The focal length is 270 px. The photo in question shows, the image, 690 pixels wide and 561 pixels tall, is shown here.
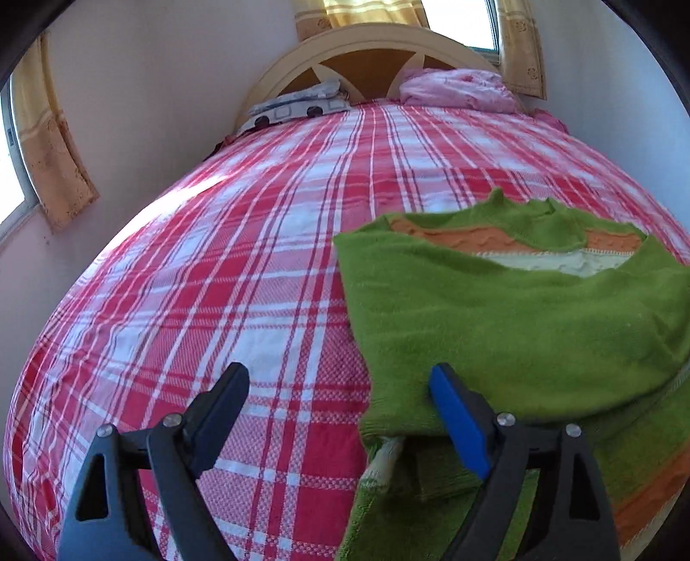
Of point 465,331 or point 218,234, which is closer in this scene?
point 465,331

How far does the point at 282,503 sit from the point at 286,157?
2.022ft

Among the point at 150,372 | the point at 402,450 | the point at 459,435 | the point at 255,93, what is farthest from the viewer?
the point at 255,93

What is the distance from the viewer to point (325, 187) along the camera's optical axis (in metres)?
0.33

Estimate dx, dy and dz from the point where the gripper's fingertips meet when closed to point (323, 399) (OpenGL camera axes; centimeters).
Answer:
(-0.8, -2.4, -1.1)

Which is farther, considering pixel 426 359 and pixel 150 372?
pixel 150 372

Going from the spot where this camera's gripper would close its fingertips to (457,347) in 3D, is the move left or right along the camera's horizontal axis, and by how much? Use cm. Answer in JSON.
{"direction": "right", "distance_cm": 6.1}

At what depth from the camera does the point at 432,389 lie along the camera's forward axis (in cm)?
10.2

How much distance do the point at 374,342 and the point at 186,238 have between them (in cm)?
32.5

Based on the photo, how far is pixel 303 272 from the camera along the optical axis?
0.22m

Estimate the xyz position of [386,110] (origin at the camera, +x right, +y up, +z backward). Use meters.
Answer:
(0.202, 0.761, -0.882)

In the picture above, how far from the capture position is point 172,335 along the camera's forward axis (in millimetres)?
200

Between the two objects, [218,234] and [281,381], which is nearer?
[281,381]

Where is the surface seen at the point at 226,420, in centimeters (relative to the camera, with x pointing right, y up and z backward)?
(-3.6, -4.1, -7.4)

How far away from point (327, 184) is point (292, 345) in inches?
9.90

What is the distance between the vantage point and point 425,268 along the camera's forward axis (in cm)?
16.7

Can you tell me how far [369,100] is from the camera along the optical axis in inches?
48.12

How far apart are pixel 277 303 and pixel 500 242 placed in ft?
0.64

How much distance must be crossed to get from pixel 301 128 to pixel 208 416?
0.99 metres

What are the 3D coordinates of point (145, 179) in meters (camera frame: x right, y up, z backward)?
(-1.187, 0.715, -1.198)

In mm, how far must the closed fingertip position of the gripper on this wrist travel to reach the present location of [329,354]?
32

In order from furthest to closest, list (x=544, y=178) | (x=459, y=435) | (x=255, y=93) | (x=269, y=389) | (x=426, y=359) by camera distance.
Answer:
(x=255, y=93) → (x=544, y=178) → (x=269, y=389) → (x=426, y=359) → (x=459, y=435)

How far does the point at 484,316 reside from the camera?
135 mm

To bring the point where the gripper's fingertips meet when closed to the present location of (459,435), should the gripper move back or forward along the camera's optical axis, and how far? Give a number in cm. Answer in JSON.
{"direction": "back", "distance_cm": 6.4}

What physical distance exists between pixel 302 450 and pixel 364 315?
84 millimetres

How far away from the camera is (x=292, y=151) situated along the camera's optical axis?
0.58 meters

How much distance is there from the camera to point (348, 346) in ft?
0.54
